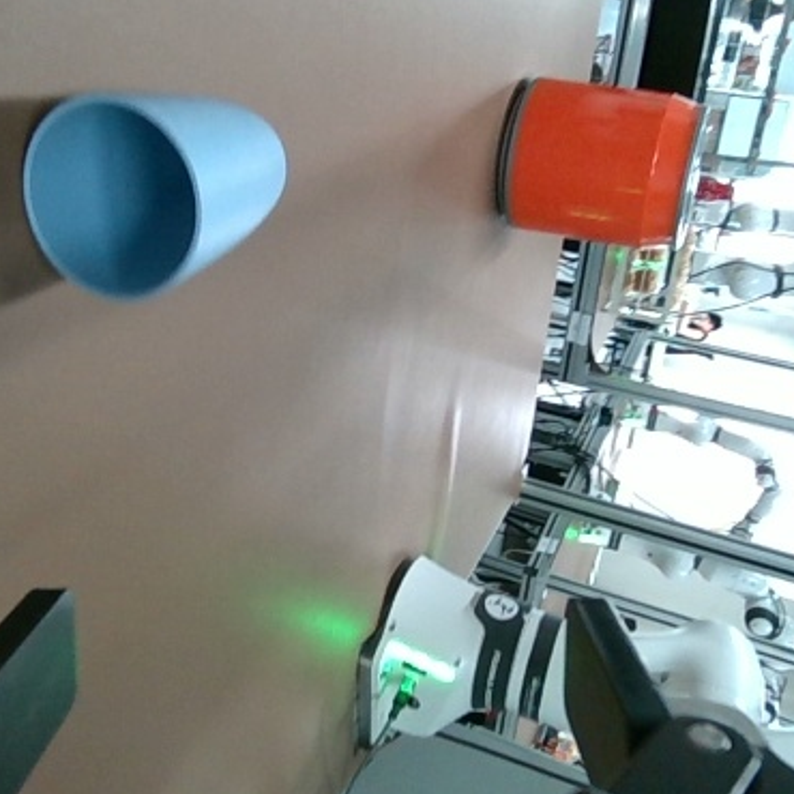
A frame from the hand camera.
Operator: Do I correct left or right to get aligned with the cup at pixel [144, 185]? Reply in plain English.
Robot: Going by the photo, left.
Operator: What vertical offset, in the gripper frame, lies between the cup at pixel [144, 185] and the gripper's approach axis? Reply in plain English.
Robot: A correction of 107 mm up.
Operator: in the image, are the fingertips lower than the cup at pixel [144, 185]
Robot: Yes.
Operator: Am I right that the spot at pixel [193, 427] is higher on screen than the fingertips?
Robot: Yes.
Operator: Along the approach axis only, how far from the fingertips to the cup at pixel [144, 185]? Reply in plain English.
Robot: About 205 mm.
